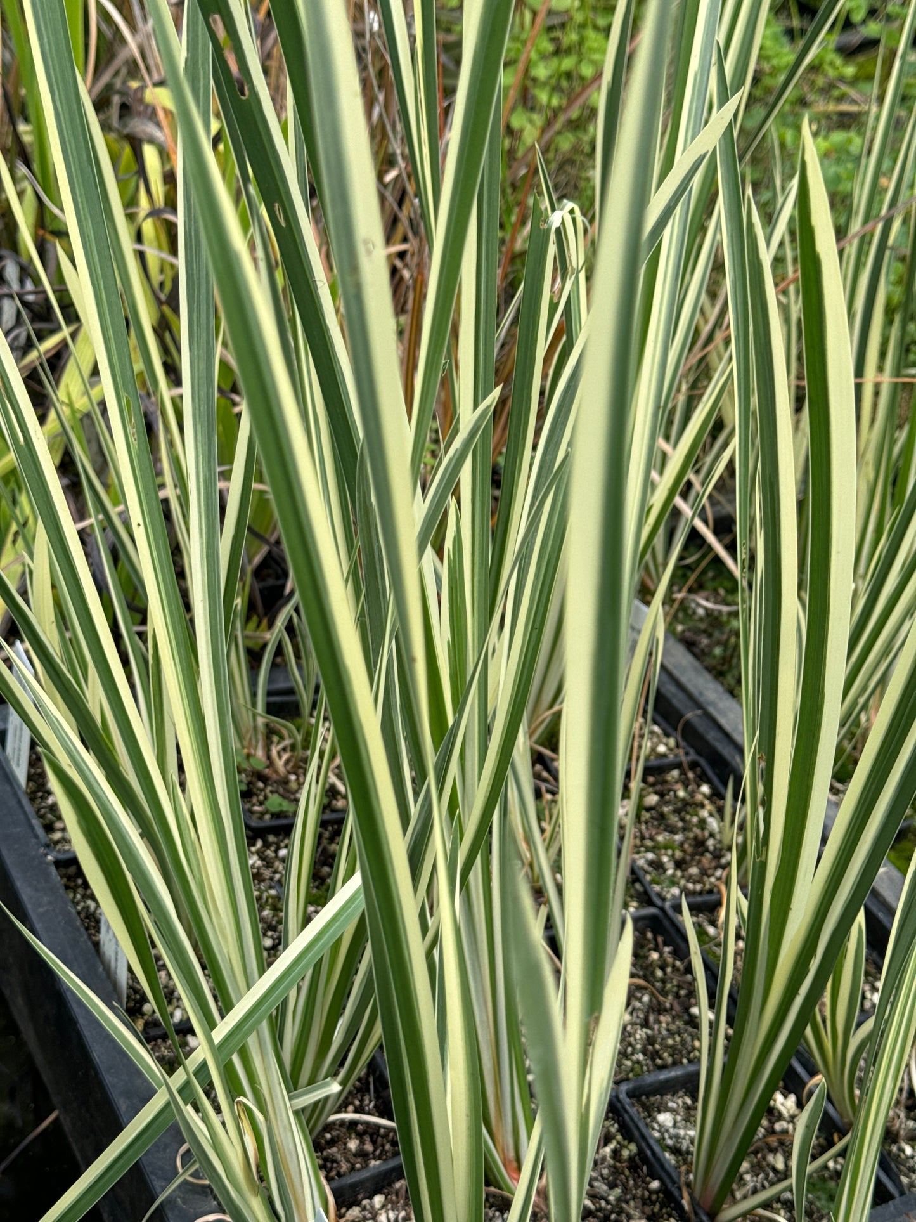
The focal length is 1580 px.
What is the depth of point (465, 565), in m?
0.688
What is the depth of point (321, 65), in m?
0.485
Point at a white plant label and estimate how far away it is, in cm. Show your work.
Location: (113, 959)
Opposite edges: (100, 912), (125, 1004)
Size in the image = sqrt((125 - 100)^2 + (1004 - 912)^2) = 95 px
True size: about 5.3 cm
Distance = focal length * true size / size in the image = 1580 * 5.3 / 95 = 88.1 cm
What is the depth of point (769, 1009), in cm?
70.2
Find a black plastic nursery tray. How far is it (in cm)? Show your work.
Location: (723, 756)
Opposite edges: (631, 622), (889, 933)
Size in the image = sqrt((889 - 631)^2 + (933 - 622)^2) = 404 px
True size: about 28.8 cm
Distance = focal length * true size / size in the image = 1580 * 28.8 / 404 = 112.6 cm
